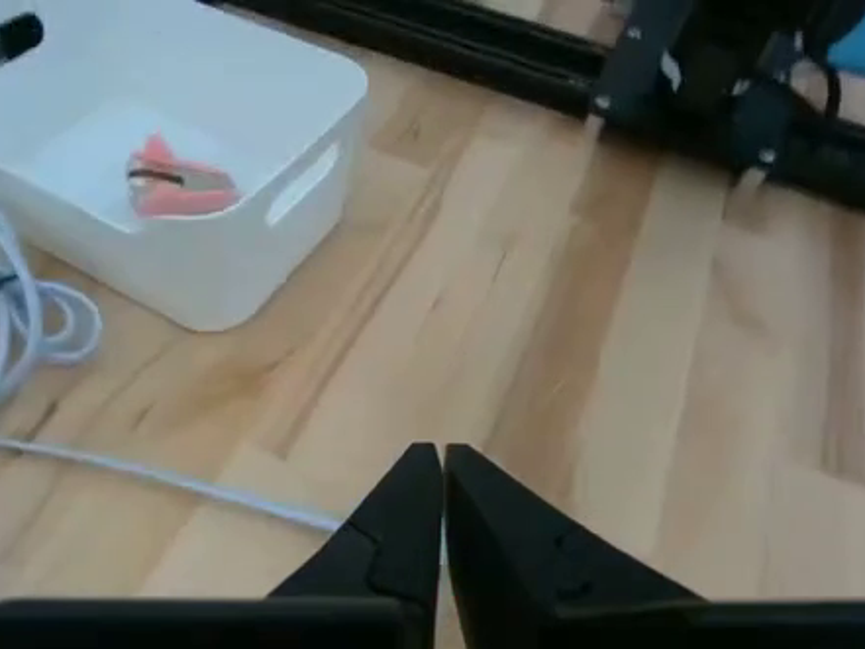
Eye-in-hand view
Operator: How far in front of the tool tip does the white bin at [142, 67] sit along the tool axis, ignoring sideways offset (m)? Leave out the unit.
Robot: 0.309
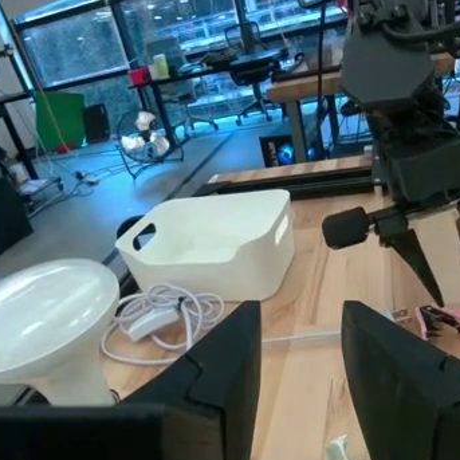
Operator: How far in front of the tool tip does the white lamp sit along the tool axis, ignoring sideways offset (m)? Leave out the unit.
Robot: 0.089
